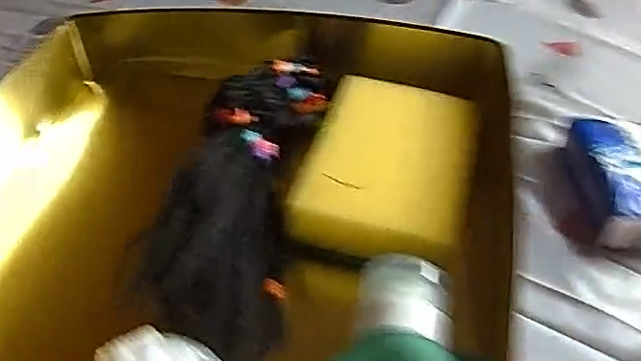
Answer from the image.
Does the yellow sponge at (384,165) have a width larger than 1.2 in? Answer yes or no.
yes
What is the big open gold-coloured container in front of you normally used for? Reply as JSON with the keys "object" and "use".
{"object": "gold-coloured open box", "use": "holding or storing things"}
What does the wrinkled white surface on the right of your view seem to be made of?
It looks like it is made of fabric.
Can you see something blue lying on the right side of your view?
Yes, there is a blue and white item at the right edge.
